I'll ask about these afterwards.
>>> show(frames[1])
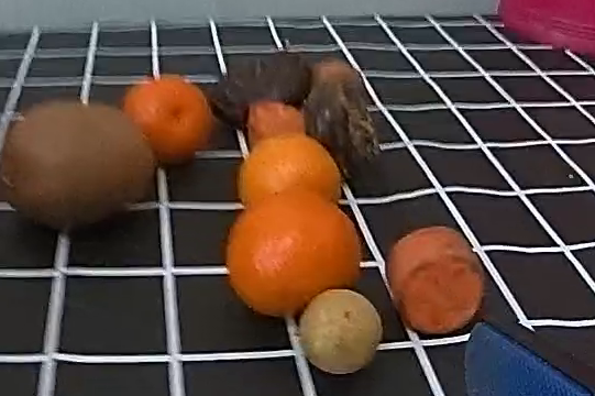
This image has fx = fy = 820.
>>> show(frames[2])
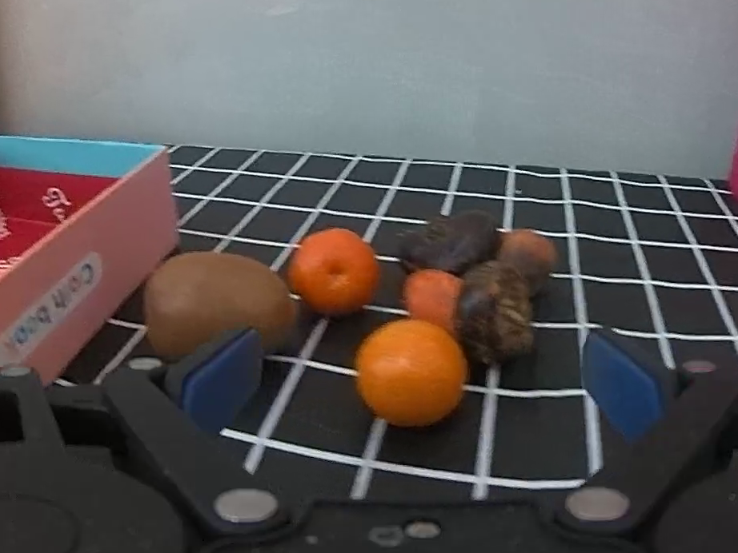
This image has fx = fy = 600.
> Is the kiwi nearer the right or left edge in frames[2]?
left
